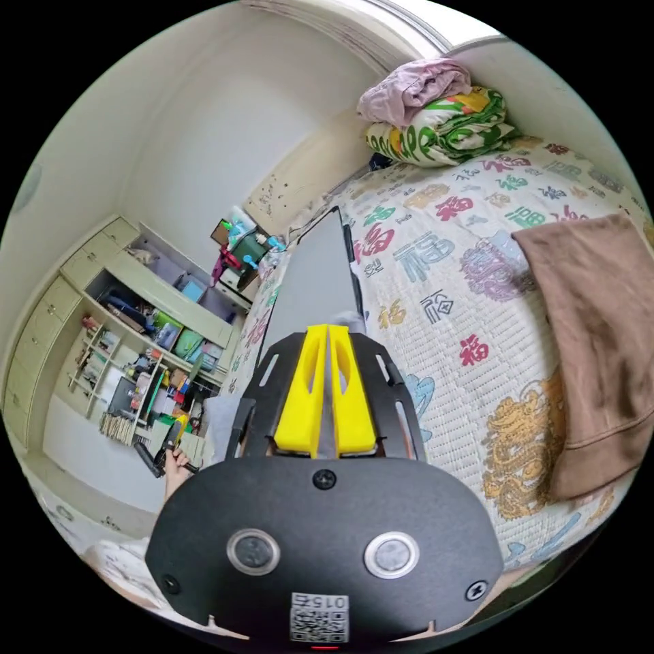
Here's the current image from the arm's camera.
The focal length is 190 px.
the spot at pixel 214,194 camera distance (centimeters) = 255.2
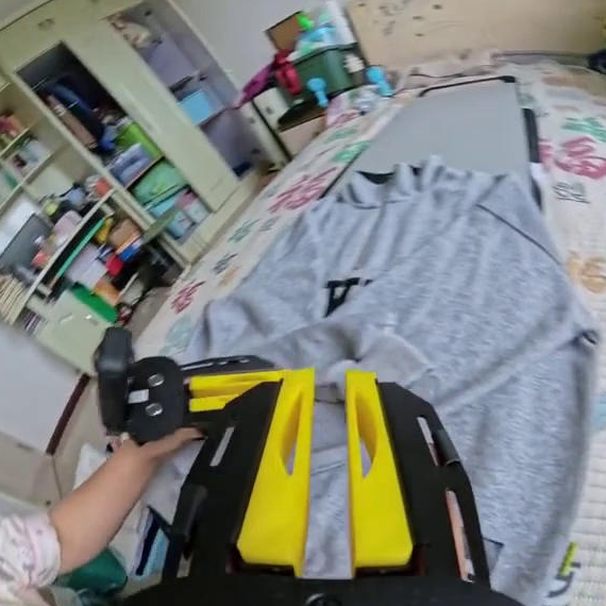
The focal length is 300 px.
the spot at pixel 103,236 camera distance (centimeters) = 325.9
